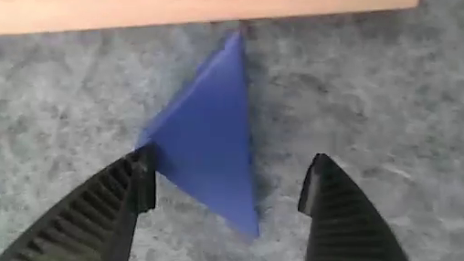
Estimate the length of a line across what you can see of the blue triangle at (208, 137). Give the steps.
Real span ≈ 3.3 cm
Endpoints: (138, 144), (249, 134)
Span in pixels = √((249 - 138)² + (144 - 134)²) = 111 px
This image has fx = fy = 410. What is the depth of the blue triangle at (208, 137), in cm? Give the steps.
Distance from the camera = focal length · real span / span in pixels = 410 · 3.3 / 111 = 12.2 cm
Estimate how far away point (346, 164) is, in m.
0.13
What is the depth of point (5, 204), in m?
0.14
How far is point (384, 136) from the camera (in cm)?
12.3
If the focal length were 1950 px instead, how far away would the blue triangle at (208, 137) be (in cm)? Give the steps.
Distance from the camera = focal length · real span / span in pixels = 1950 · 3.3 / 111 = 58.0 cm
